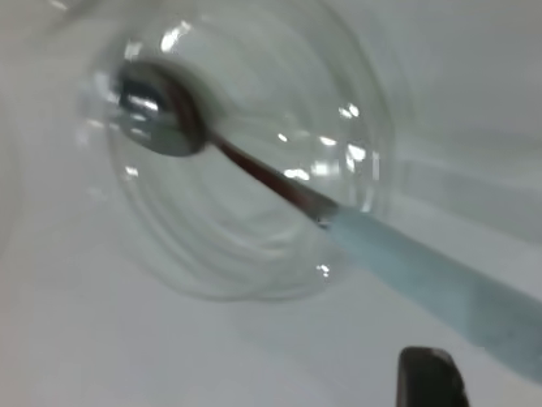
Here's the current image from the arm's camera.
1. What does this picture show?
A spoon with a pale blue handle rests in a clear round dish on a white surface.
2. Give the depth of the point at 125,150 relative to the camera. (Unit: cm)
24.8
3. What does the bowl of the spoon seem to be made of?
Shiny metal
4. In terms of depth, which comes first from the camera: the point at 258,381 or the point at 291,47?
point at 291,47
5. What is the range offset of the point at 263,166 behind the point at 414,105 (cm)?
2.9
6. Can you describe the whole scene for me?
A clear, round dish sits on a plain white surface, with a metal spoon lying across it. The spoon's pale blue handle extends over the rim toward the right side, and a dark gripper tip pokes in at the bottom. The picture is somewhat blurry, with bright reflections on the dish and spoon.
